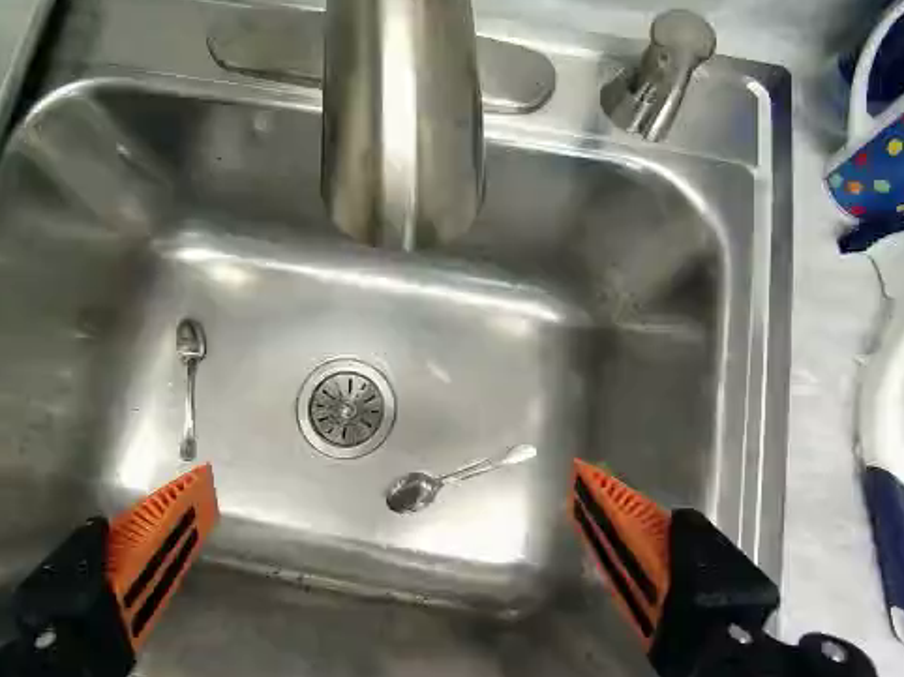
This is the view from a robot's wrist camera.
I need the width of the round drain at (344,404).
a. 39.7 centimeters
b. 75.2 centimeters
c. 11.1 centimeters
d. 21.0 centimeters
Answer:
c.
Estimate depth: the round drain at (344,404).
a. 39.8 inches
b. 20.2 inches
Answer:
b.
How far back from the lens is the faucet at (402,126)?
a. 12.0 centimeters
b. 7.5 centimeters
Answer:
a.
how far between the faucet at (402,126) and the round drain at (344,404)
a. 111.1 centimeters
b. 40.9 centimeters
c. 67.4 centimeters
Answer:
b.
